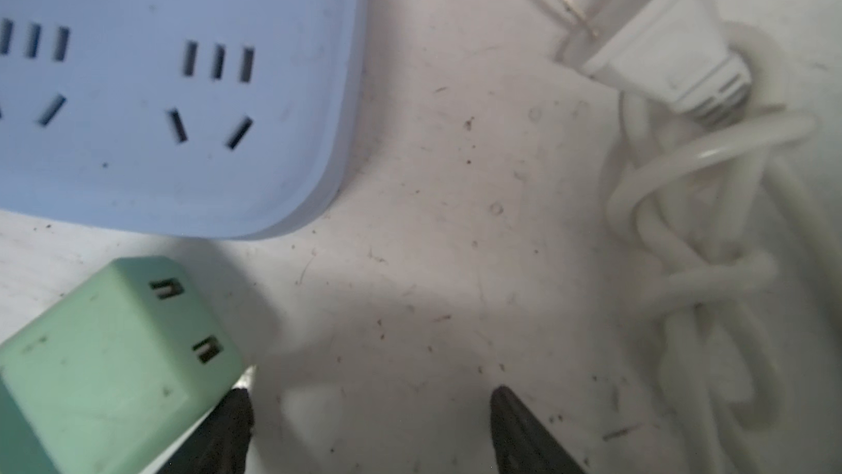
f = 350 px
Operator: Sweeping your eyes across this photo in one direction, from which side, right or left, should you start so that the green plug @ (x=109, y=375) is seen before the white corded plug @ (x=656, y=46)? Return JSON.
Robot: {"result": "left"}
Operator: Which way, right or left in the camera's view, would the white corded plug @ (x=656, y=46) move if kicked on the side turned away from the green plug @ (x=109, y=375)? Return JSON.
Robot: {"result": "left"}
